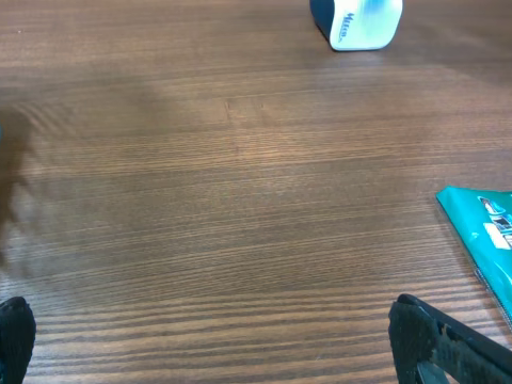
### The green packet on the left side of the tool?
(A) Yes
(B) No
B

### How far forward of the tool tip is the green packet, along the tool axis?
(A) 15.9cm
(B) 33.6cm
A

